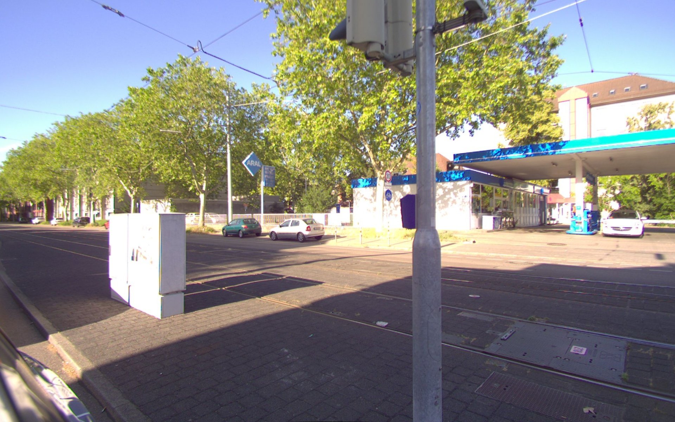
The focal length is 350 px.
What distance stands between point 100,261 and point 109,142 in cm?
3323

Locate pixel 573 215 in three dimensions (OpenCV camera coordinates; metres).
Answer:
(32.76, 0.79, 47.64)

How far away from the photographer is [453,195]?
923 inches

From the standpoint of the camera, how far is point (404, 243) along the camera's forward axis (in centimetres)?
1840

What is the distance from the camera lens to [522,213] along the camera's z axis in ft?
107

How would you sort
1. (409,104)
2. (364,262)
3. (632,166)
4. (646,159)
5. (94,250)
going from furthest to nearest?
(632,166), (646,159), (94,250), (364,262), (409,104)

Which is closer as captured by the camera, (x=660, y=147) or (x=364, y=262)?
(x=364, y=262)

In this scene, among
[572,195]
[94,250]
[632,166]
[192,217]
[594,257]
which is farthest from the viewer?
[572,195]

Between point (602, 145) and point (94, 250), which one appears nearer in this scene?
point (94, 250)

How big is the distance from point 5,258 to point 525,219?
36.7 meters

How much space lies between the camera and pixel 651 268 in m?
9.53

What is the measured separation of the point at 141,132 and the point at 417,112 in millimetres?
31220

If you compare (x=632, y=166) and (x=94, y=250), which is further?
(x=632, y=166)

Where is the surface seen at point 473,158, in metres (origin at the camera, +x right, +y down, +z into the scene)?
(8.98, -3.19, 22.38)

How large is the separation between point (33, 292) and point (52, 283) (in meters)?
0.99

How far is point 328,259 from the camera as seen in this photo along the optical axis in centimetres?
1088

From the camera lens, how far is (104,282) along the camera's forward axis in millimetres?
7388

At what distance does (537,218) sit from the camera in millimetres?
37642

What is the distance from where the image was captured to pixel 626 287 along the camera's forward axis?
254 inches

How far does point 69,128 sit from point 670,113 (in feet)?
255

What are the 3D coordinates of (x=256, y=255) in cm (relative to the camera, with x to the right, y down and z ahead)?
(-264, 155, 1220)

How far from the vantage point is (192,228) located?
127ft

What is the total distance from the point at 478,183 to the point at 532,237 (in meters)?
6.37
